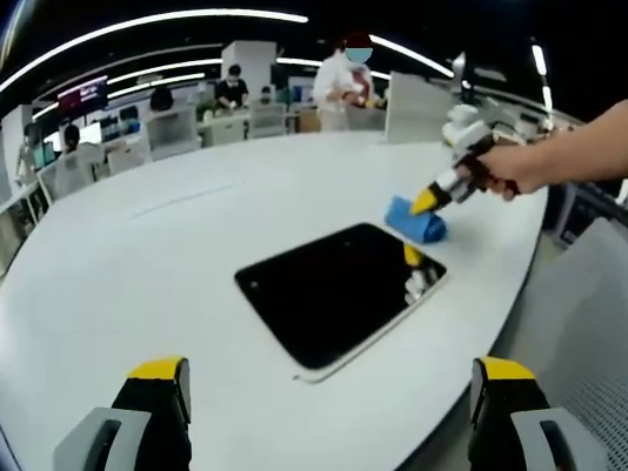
(1) Depth reading at the spot at pixel (428, 173)? Round it. Spell it out.
Solution: Seventy-two centimetres
(2) Locate a white counter with one point.
Solution: (146, 281)
(3) How much distance lies between the spot at pixel (434, 289) and the spot at pixel (249, 448), point to point? Round it. Spell it out.
Solution: Twenty-five centimetres
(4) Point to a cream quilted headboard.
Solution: Not visible
